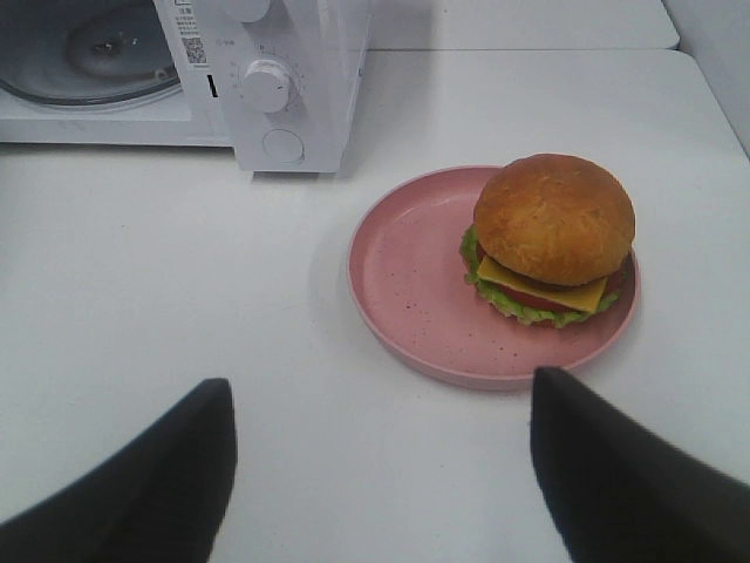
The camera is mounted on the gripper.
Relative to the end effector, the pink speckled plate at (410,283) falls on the right.
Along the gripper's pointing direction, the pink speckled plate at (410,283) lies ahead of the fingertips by 0.325 m.
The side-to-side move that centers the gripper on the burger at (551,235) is 0.110 m to the right.
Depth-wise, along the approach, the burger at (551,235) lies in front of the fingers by 0.253 m.
